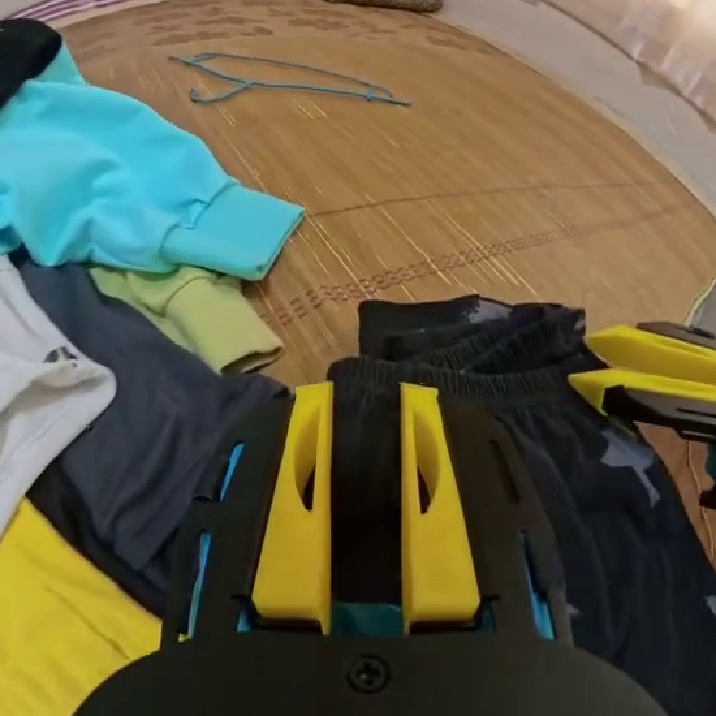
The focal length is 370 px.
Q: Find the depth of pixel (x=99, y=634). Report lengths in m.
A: 0.107
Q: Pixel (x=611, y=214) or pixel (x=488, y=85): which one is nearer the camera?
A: pixel (x=611, y=214)
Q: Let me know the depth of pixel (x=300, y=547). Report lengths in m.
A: 0.069
